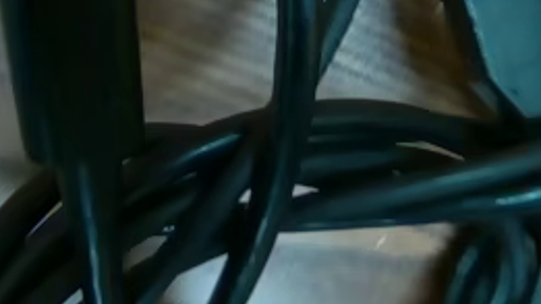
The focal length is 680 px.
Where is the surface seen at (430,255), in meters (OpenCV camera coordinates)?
(0.035, 0.023, 0.146)

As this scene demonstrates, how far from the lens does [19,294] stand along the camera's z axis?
0.117m

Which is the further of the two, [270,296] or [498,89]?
[270,296]

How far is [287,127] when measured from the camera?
112mm

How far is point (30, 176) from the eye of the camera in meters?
0.134

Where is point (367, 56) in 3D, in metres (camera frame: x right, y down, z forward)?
(0.019, -0.019, 0.134)

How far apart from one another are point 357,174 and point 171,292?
0.159ft

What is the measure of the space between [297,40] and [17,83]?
0.043 meters

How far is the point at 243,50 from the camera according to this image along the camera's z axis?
0.433 ft

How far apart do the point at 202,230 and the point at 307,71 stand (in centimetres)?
3.3

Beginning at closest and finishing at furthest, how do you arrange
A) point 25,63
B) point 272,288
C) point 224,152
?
point 25,63, point 224,152, point 272,288

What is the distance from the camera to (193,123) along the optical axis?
13.4 cm

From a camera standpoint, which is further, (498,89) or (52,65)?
(498,89)

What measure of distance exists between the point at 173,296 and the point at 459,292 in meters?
0.061

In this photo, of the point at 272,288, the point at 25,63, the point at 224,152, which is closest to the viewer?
the point at 25,63

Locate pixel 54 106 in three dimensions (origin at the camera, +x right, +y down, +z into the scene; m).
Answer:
(-0.031, -0.006, 0.099)

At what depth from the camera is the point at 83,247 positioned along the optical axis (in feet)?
0.354

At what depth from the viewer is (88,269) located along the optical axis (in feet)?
0.359

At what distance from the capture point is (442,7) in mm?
133

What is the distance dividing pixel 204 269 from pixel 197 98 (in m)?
0.036

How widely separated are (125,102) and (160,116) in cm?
3.2

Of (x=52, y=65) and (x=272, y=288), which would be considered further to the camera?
(x=272, y=288)

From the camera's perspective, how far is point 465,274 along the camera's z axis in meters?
0.142
